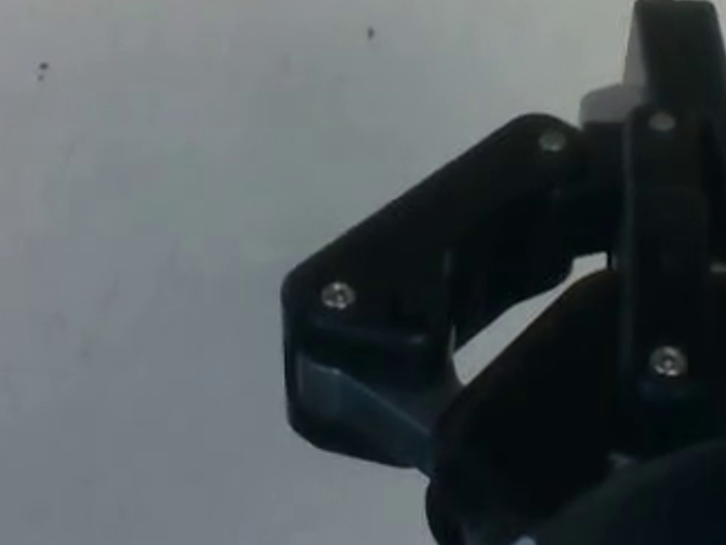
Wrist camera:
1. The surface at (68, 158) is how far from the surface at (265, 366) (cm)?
Around 10.1 centimetres.
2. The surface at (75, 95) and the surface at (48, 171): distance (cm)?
About 2.9 centimetres.
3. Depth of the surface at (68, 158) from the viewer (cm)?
Around 44.4 centimetres.
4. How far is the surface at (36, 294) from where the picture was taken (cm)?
The depth is 47.0 centimetres.
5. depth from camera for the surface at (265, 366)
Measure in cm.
48.7 centimetres from the camera.
